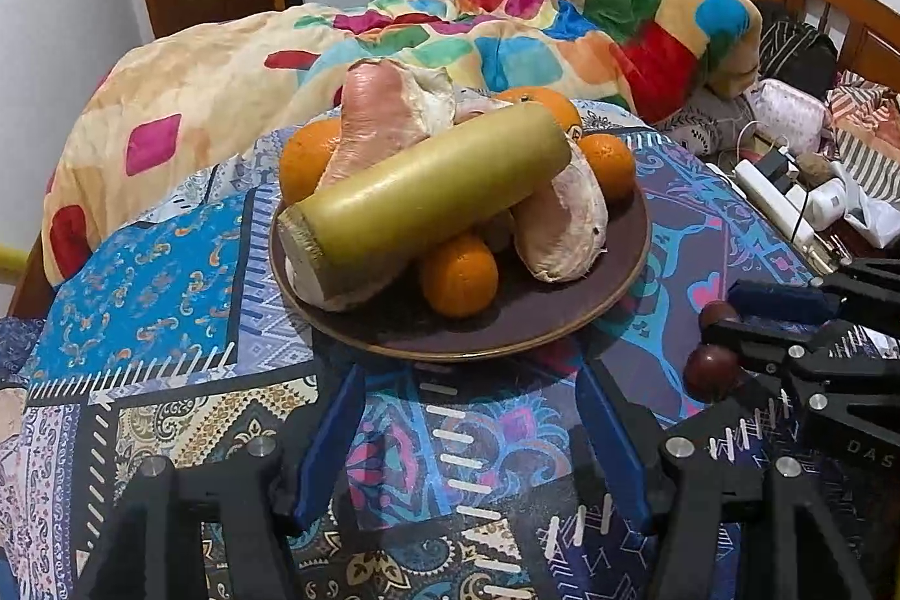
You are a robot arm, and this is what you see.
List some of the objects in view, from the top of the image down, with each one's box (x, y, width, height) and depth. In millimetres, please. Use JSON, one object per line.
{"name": "peeled pomelo segment", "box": [317, 58, 139, 132], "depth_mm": 158}
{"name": "white pouch", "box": [744, 79, 86, 76], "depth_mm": 622}
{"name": "orange fruit", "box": [494, 87, 87, 52], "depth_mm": 202}
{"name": "yellow-green cylindrical vegetable", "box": [280, 103, 290, 200], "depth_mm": 123}
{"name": "orange fruit", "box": [279, 117, 62, 89], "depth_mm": 167}
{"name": "orange fruit", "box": [578, 133, 58, 69], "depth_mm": 184}
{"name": "peeled pomelo segment", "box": [511, 141, 97, 142], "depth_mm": 170}
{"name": "white power strip", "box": [733, 160, 82, 92], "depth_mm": 514}
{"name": "brown plate", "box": [270, 190, 381, 172], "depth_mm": 158}
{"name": "orange fruit", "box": [419, 233, 80, 85], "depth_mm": 143}
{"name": "peeled pomelo segment", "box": [284, 257, 118, 55], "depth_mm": 135}

